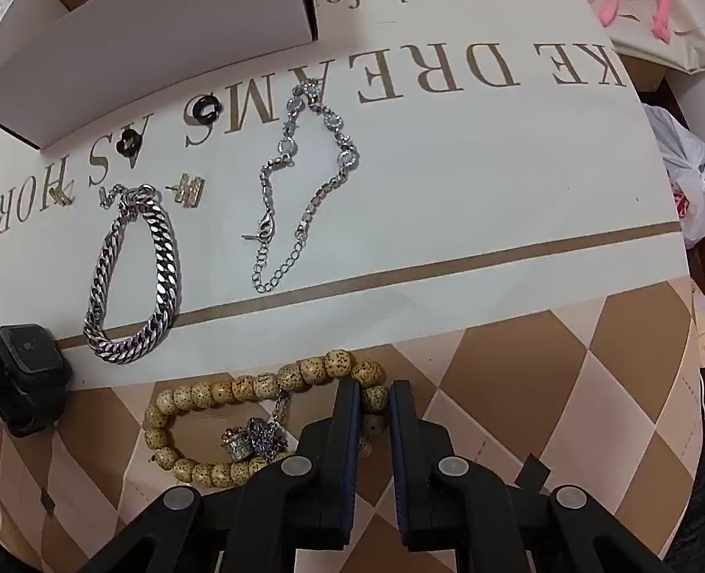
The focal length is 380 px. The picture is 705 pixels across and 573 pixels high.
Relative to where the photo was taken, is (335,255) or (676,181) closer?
(335,255)

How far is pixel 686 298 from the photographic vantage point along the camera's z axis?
12.3 centimetres

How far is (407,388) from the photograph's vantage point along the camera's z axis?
0.115 m

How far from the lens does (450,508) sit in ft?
0.218

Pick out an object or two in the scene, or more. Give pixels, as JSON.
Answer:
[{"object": "wooden bead bracelet", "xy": [228, 393]}, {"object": "thin silver bracelet", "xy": [302, 182]}, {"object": "thick silver chain bracelet", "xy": [135, 269]}]

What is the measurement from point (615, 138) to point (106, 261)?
23.9cm

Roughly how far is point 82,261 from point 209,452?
10.8 cm

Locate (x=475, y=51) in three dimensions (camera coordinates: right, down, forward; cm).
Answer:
(5.5, -10.9, 14.7)

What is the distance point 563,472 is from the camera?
4.72 inches

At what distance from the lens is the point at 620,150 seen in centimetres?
13.5

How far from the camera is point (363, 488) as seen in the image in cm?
12.6

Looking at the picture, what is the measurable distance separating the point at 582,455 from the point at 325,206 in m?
0.141

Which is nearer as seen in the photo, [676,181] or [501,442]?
[501,442]

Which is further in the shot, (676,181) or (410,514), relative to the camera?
(676,181)

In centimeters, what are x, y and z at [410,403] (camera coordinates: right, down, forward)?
(1.6, 3.3, 10.5)

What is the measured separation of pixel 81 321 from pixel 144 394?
0.163 ft

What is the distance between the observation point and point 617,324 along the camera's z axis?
12.6cm

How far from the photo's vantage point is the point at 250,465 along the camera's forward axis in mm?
128
